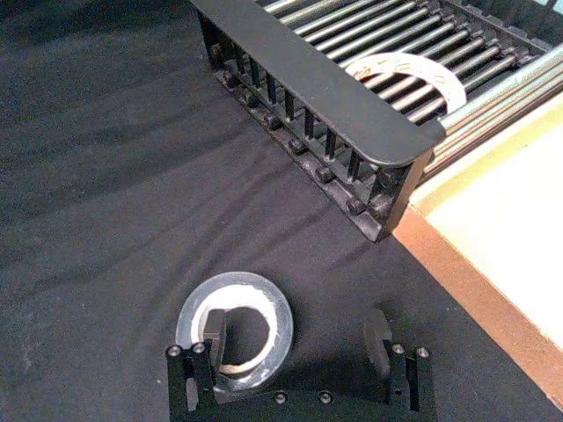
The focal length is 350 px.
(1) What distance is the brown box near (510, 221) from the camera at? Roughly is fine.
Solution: ~9 inches
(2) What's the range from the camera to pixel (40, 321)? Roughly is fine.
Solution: ~8 inches
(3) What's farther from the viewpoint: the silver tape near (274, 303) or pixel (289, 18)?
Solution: pixel (289, 18)
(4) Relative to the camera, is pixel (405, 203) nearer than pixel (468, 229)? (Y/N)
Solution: Y
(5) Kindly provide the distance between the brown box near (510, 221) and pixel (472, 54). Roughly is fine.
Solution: ~7 inches
